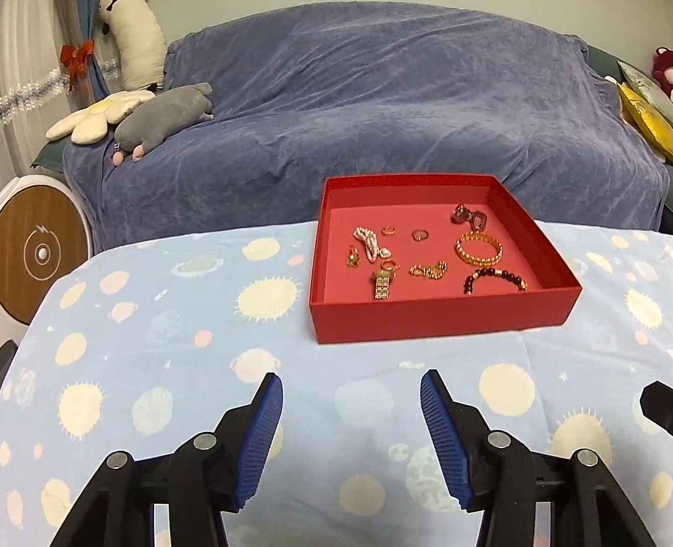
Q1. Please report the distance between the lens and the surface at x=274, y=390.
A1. 10.6 centimetres

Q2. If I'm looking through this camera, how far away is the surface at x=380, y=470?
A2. 17.9 centimetres

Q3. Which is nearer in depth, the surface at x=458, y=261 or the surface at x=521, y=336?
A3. The surface at x=521, y=336

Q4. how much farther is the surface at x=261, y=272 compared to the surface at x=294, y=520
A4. 19.7 centimetres

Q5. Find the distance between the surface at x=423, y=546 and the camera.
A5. 13.3 centimetres

